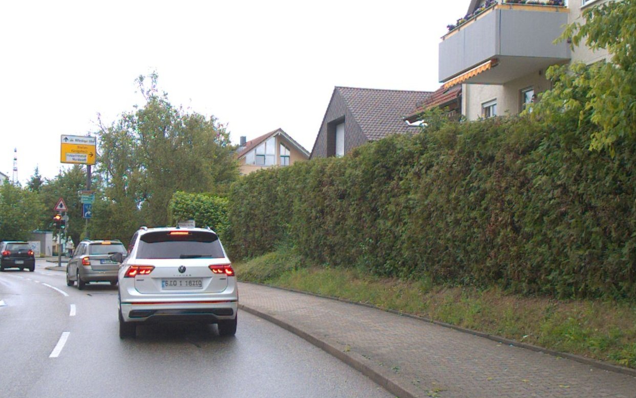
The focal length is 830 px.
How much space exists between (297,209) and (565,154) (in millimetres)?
13791

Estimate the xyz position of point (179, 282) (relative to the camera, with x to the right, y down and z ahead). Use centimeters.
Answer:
(-200, 114, 1180)

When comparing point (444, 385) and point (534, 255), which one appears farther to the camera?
point (534, 255)

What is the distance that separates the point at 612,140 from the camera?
343 inches

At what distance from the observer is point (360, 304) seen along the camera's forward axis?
16964 mm

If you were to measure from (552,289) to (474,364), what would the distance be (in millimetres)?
3040

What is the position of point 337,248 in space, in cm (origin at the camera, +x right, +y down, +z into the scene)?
(50, 123, 2149)

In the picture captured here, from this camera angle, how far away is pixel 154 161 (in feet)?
146

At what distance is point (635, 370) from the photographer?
28.0 ft

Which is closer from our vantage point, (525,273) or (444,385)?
(444,385)

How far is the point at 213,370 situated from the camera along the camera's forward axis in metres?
9.50

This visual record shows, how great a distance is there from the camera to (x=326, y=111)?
53774mm

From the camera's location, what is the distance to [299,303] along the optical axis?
1742 centimetres

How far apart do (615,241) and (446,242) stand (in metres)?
4.68

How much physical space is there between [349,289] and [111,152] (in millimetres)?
27828

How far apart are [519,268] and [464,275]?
209 cm

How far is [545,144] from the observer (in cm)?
1161

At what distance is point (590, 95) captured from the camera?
10871mm

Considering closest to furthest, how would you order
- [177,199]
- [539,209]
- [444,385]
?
[444,385]
[539,209]
[177,199]

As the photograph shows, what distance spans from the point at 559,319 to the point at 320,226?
1179 centimetres

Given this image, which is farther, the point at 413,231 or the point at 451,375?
the point at 413,231

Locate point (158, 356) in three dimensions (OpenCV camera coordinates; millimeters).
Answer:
(-2090, 1958, 10687)

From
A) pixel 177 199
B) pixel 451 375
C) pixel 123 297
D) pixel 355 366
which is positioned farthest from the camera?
pixel 177 199
